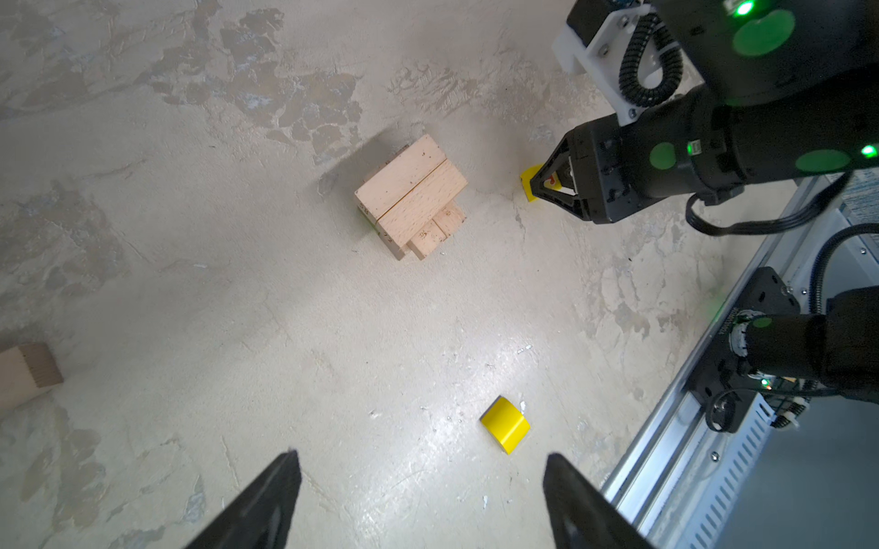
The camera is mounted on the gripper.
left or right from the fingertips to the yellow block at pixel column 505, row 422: Right.
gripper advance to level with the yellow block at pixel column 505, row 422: 11.9 centimeters.
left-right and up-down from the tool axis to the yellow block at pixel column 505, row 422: Right: 7.4 centimeters and down: 14.6 centimeters.
